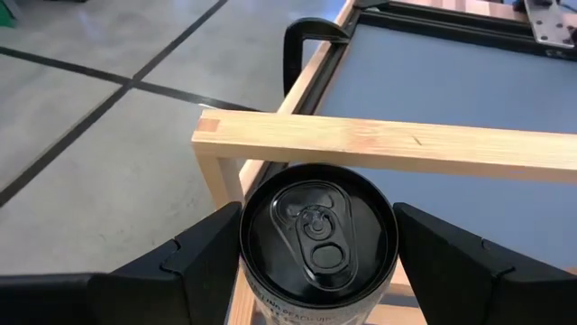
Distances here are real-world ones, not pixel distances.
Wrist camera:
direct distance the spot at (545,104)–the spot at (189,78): 1.7 metres
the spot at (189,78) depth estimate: 1.7 metres
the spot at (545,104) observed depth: 0.4 metres
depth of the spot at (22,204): 1.2 metres
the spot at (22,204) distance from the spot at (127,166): 0.4 metres
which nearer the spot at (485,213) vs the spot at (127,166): the spot at (485,213)
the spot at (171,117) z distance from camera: 1.5 metres
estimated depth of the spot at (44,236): 1.1 metres
